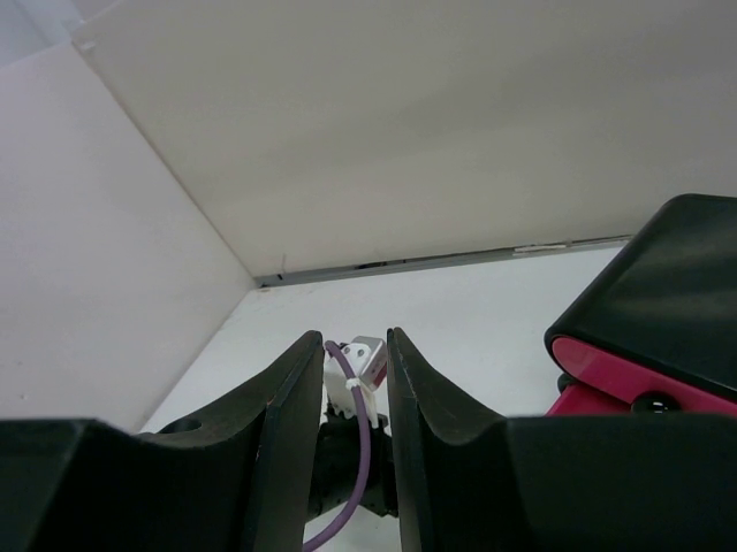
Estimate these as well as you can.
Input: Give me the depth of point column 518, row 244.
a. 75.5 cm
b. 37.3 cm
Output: a.
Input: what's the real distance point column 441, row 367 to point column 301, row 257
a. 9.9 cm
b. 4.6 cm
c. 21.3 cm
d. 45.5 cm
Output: d.
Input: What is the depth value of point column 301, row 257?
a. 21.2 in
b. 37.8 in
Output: b.
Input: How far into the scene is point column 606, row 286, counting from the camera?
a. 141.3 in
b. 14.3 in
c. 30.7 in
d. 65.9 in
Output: b.
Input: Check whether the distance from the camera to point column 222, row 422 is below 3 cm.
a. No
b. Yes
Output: a.
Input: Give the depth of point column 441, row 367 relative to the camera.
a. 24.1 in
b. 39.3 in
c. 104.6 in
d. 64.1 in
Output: a.
